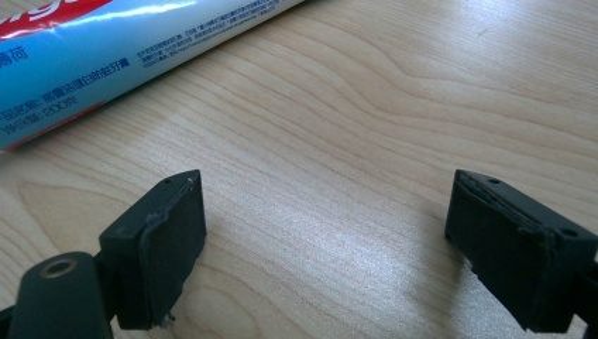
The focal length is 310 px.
Operator: depth of the spot at pixel 243,321
Reply in plain English.
Robot: Approximately 0.091 meters.
Operator: please estimate depth for the tube seen at 106,48
Reply in plain English.
Robot: Around 0.110 meters.
Operator: What is the depth value of the spot at pixel 340,294? Reply in plain English.
Robot: Approximately 0.094 meters.
Operator: The spot at pixel 57,137 — depth? Reply in plain English.
Robot: Approximately 0.123 meters.
Operator: does the camera sit more than 0.2 meters from the spot at pixel 16,238
Answer yes or no.
Robot: No
Operator: Work out how far the spot at pixel 432,266 is from the camera's viewpoint. Reply in plain English.
Robot: It's about 0.098 meters away.
